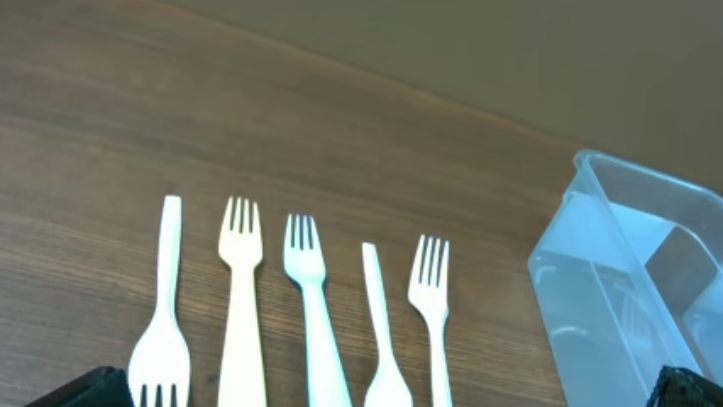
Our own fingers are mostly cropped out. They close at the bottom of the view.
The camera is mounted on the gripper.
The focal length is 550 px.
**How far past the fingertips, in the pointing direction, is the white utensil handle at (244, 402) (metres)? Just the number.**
0.116

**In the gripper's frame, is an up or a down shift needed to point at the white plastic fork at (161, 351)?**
down

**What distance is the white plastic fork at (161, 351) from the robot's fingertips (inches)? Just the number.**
7.9

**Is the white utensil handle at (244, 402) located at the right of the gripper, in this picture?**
No.

